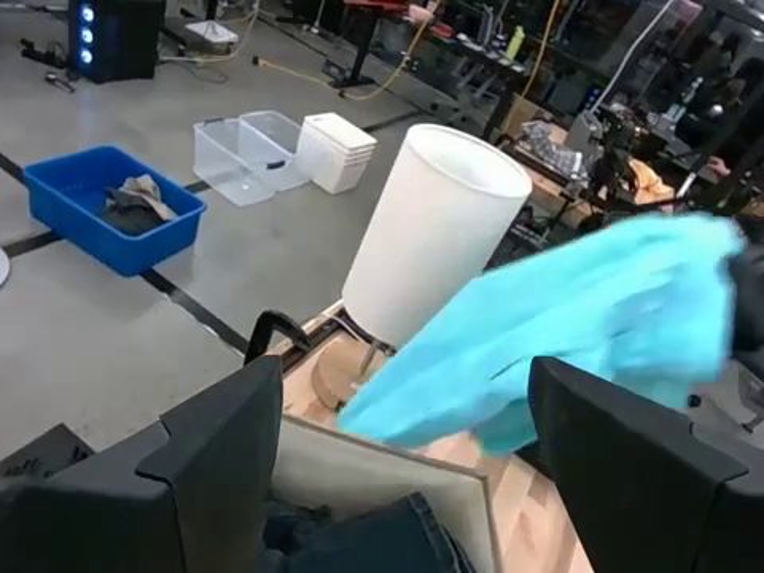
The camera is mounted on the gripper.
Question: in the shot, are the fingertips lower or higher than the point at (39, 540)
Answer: higher

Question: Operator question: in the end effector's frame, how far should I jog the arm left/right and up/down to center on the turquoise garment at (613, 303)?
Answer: right: 16.6 centimetres / down: 7.6 centimetres

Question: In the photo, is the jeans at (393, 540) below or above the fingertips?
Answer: below

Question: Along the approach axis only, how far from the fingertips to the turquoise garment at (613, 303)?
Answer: 24.1 centimetres

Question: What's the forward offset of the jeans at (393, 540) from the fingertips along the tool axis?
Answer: 27.2 centimetres

